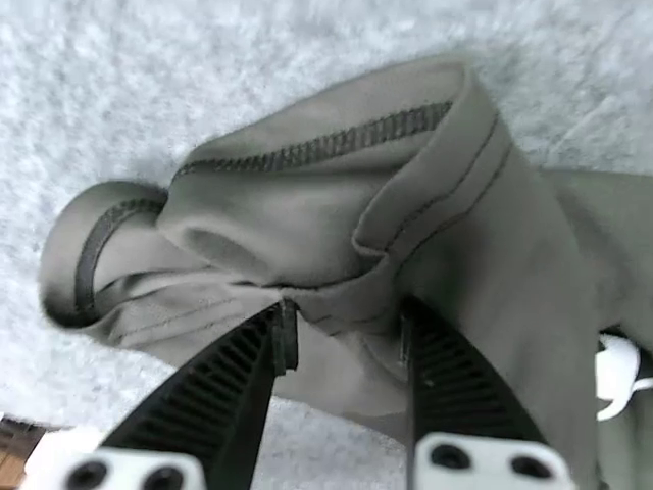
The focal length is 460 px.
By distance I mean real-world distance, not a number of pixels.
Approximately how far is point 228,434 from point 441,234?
0.079 metres

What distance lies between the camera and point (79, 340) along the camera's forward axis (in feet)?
0.651

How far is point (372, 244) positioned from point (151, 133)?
0.237 ft

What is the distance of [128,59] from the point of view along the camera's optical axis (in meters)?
0.125

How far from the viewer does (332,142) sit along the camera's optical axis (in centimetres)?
12.9

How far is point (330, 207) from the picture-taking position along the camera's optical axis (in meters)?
0.130

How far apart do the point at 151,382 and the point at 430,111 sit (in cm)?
17.1

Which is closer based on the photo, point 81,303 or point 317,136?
point 317,136

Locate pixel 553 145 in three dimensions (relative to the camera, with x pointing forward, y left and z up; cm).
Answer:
(12.7, -6.5, 2.6)

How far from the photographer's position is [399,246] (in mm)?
133

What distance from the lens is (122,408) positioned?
226 mm

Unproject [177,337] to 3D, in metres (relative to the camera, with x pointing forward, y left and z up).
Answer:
(0.180, 0.053, -0.038)

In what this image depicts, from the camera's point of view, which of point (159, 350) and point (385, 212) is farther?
point (159, 350)

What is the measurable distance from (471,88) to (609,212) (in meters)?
0.055

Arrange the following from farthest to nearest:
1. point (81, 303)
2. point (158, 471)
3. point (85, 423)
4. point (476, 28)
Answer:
point (85, 423)
point (81, 303)
point (476, 28)
point (158, 471)

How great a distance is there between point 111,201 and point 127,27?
57 mm

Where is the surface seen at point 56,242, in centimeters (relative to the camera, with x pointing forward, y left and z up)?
(16.2, 8.9, -0.1)

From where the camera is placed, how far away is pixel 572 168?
131mm

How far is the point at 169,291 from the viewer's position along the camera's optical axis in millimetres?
169

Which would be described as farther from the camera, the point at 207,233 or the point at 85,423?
the point at 85,423

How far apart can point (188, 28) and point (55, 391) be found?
18.6 centimetres

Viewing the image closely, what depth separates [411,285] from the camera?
0.462ft

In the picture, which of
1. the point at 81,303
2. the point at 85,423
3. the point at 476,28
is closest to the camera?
the point at 476,28
